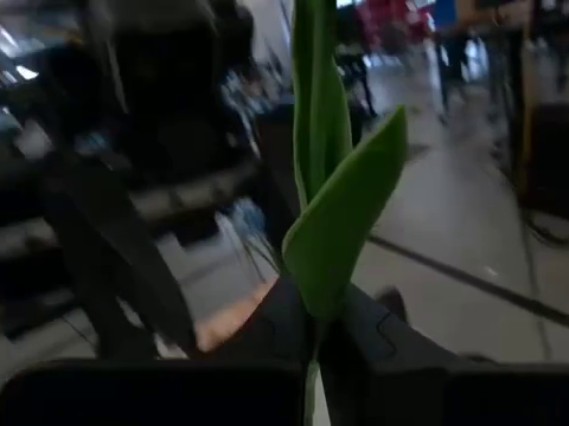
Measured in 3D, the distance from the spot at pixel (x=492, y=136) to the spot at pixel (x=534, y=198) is 4.9ft.
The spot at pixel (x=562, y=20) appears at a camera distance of 7.6ft.
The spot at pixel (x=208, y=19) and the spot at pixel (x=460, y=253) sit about 7.4ft from each other.
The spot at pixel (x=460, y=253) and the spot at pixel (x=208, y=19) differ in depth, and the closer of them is the spot at pixel (x=208, y=19).
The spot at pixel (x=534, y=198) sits 7.2ft from the camera.
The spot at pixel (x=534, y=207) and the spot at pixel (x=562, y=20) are 3.7ft apart.
